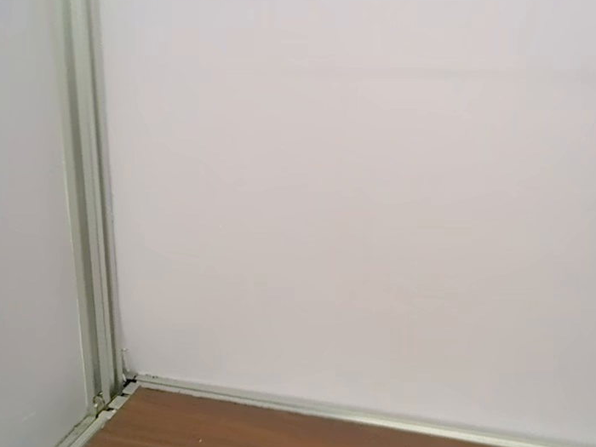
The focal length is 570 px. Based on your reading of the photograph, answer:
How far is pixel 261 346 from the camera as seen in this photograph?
0.552 meters

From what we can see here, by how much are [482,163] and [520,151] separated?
1.14 inches

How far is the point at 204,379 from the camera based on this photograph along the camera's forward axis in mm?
572

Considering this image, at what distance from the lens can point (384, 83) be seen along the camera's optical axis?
0.474 meters

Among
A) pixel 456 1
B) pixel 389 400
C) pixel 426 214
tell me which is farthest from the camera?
pixel 389 400

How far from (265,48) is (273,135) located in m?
0.067

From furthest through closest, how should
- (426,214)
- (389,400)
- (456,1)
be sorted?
(389,400) → (426,214) → (456,1)

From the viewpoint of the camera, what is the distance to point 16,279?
46.1 centimetres

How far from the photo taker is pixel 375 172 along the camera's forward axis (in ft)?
1.624

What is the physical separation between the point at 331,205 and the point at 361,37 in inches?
5.13

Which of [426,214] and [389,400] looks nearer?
[426,214]

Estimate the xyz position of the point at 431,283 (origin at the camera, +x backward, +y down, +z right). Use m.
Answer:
(-0.507, 0.052, 0.114)

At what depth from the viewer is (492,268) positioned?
0.493 m

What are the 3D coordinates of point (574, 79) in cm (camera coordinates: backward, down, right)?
(-44.9, -9.6, 20.1)

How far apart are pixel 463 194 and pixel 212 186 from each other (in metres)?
0.218

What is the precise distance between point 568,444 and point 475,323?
0.125 m

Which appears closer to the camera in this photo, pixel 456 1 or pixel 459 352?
pixel 456 1

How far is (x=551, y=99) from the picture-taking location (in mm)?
455

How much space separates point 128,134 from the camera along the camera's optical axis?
532 mm

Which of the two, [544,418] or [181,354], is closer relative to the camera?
[544,418]

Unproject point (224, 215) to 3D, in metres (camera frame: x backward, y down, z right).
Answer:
(-0.531, -0.004, -0.071)

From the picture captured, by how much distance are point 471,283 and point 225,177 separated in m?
0.232

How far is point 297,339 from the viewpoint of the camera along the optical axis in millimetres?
543
